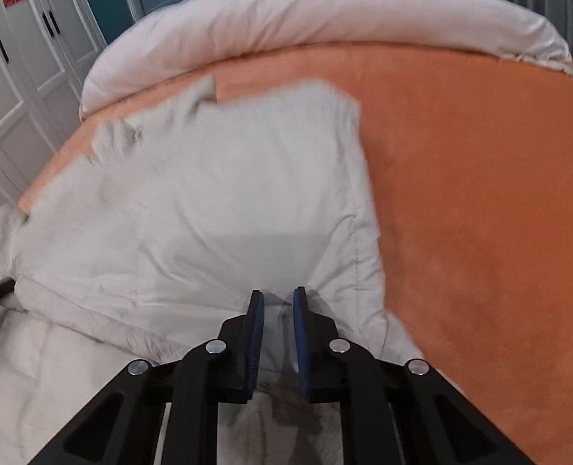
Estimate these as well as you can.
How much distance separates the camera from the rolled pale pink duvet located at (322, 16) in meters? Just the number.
0.411

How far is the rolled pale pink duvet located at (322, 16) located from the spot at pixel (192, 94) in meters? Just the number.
0.378

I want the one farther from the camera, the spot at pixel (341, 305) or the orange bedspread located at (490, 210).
orange bedspread located at (490, 210)

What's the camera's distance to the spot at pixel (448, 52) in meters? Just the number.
0.381

